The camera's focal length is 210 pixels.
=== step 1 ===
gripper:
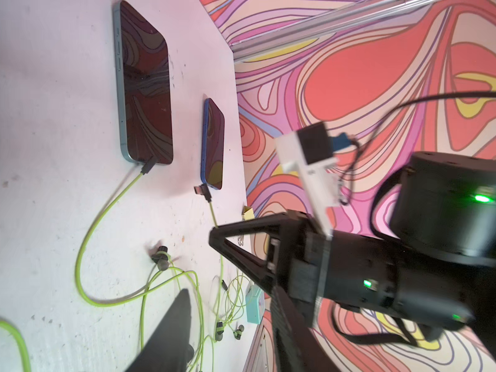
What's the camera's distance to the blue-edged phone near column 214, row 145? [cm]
approximately 37.4 cm
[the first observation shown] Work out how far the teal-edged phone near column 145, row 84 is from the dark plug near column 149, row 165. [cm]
approximately 8.2 cm
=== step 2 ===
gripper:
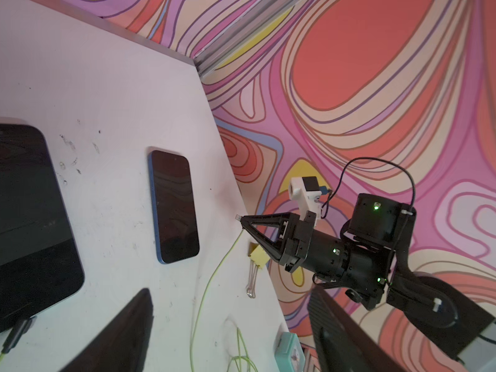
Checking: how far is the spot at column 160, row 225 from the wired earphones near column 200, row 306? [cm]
approximately 12.4 cm
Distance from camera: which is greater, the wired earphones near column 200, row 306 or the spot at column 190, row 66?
the spot at column 190, row 66
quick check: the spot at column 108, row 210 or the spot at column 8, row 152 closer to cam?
the spot at column 8, row 152
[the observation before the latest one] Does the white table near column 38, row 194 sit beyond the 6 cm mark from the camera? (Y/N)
Y
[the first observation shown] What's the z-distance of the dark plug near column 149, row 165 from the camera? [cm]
approximately 20.2 cm
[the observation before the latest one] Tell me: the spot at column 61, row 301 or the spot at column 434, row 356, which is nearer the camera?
the spot at column 61, row 301
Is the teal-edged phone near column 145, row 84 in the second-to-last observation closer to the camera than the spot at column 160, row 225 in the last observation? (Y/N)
Y
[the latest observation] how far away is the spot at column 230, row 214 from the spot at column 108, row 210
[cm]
approximately 23.1 cm
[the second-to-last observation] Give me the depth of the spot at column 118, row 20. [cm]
approximately 18.3 cm
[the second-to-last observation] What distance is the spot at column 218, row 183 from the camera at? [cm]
approximately 38.0 cm
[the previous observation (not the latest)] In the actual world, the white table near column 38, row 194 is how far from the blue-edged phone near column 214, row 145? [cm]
approximately 27.4 cm
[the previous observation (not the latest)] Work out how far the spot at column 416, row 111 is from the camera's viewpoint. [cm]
approximately 51.5 cm
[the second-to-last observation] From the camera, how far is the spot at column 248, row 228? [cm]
approximately 21.2 cm
